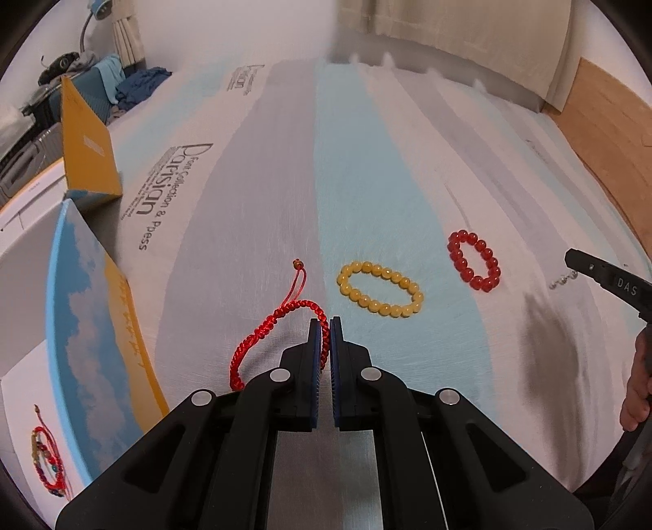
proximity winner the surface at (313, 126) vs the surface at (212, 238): surface at (212, 238)
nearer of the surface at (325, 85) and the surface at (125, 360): surface at (125, 360)
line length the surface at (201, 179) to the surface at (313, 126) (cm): 24.6
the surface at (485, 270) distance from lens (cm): 24.6
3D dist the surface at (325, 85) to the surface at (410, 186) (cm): 52.0
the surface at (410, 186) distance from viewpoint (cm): 33.0
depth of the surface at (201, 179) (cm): 31.2
